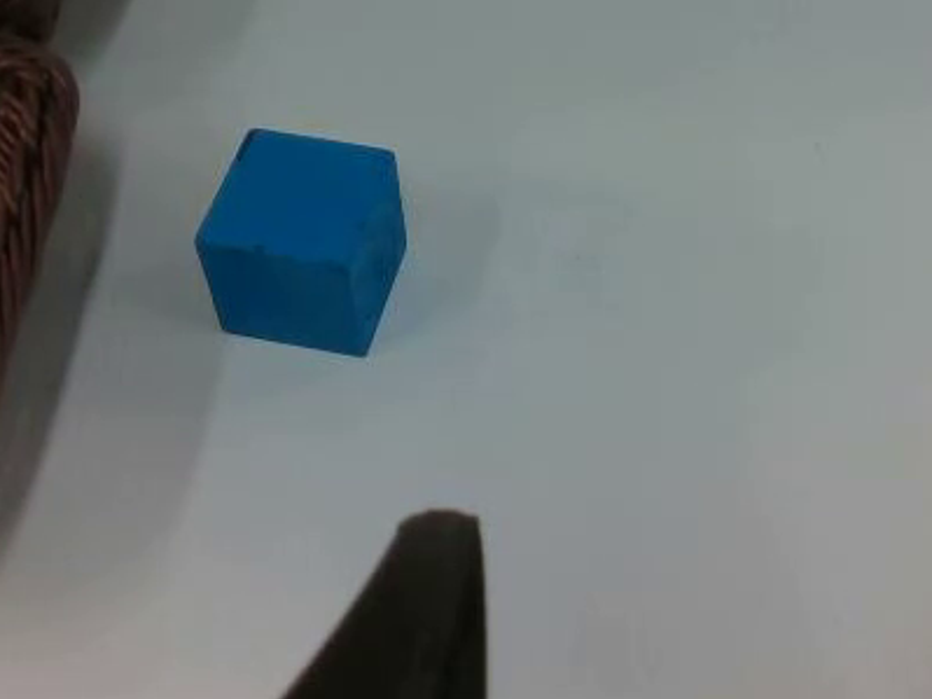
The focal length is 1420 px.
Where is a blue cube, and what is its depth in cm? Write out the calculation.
Location: (300, 241)
Edges: (283, 341), (319, 139)
Size in pixels = √((319 − 283)² + (341 − 139)²) = 205 px
Actual size ≈ 6.7 cm
Depth = focal length × actual size ÷ size in pixels = 1420 × 6.7 ÷ 205 = 46.4 cm
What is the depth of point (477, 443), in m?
0.45
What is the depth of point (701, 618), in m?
0.41
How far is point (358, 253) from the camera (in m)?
0.44
